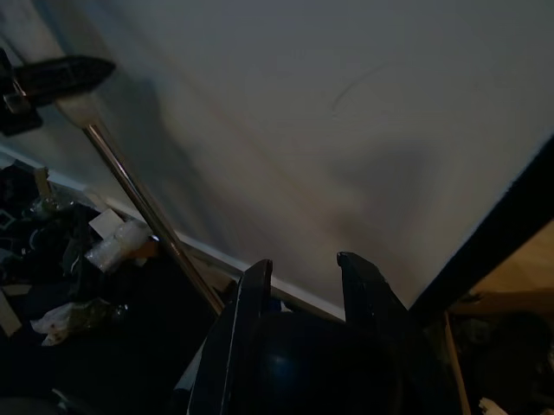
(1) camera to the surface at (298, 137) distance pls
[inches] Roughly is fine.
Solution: 14 inches
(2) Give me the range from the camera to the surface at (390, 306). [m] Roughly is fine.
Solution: 0.08 meters
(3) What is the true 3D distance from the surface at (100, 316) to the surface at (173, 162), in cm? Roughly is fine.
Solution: 46 centimeters
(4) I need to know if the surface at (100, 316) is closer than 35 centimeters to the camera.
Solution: no
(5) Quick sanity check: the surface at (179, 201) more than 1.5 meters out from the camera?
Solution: no
